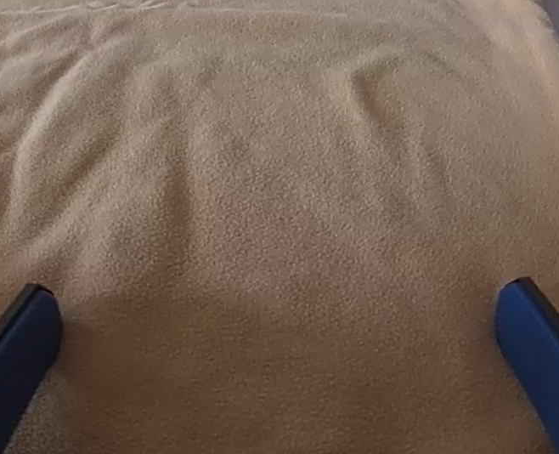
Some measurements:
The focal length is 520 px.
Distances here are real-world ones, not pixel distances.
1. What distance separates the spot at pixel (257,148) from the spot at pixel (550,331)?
approx 9.0cm
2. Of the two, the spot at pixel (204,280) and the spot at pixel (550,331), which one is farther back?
My answer is the spot at pixel (204,280).
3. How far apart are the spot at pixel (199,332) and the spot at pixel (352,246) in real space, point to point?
It comes to 4.1cm.
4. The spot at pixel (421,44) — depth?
Around 17.5cm.
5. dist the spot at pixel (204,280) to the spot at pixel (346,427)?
4.5cm or so.
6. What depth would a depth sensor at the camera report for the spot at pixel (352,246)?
It's 12.2cm away.
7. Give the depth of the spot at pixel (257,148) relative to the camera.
It's about 14.3cm away.
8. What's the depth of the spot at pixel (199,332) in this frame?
Estimated at 10.9cm.
